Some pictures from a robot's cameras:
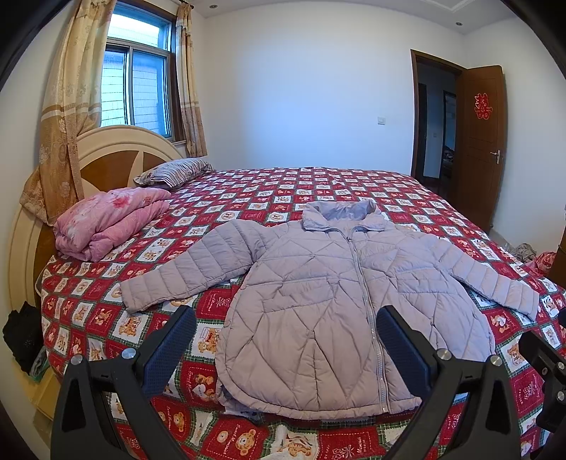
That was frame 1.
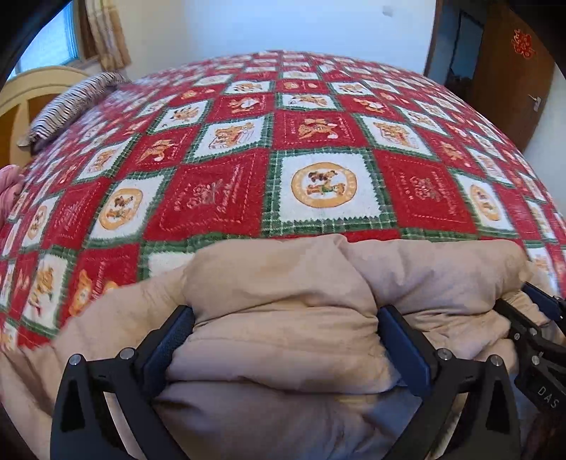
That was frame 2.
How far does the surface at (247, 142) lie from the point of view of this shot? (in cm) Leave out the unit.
20.1
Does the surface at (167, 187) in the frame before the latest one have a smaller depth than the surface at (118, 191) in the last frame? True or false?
False
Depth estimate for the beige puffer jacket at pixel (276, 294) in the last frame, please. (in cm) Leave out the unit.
8.8
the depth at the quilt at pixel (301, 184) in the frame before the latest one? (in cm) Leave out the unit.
115.4
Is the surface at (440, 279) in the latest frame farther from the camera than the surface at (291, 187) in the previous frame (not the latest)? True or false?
False
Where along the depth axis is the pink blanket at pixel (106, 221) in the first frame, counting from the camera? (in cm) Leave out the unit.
62.1
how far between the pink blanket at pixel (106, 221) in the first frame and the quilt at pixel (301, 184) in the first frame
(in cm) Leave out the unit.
96.2
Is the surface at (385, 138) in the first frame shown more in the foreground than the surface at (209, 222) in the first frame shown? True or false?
False
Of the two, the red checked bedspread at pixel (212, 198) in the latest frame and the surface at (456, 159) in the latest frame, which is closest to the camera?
red checked bedspread at pixel (212, 198) in the latest frame
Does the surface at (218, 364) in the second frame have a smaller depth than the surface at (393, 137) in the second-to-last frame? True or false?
True
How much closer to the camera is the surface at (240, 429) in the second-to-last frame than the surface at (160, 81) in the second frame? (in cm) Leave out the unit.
25.4
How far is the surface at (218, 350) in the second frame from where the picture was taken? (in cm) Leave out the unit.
7.2
